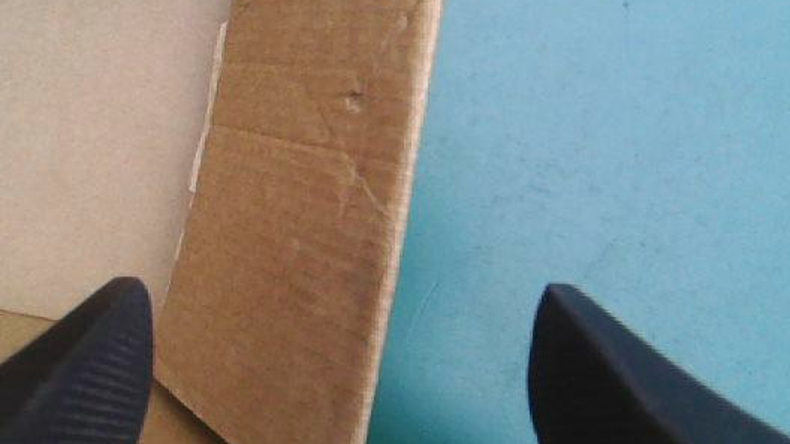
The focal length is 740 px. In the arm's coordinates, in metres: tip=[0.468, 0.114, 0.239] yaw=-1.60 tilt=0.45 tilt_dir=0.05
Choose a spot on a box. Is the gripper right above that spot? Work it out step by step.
Box: at (136, 62)
Where the gripper would land: (345, 295)
Gap right in the picture ≈ -0.081 m
Gap up in the picture ≈ 0.072 m
Picture right, in the arm's axes = (cos(yaw), sin(yaw)) = (cos(-1.60), sin(-1.60)) = (-0.029, -1.000)
Picture up, in the arm's axes = (-sin(yaw), cos(yaw)) = (1.000, -0.029)
Move = gap right × picture right + gap up × picture up = -0.081 × (-0.029, -1.000) + 0.072 × (1.000, -0.029) = (0.074, 0.079) m
Goal = tip + move = (0.468, 0.114) + (0.074, 0.079) = (0.542, 0.193) m
Length of the move = √(0.074² + 0.079²) = 0.108 m
Lined up (within 0.02 m)? 0.108 ≥ 0.02, so no
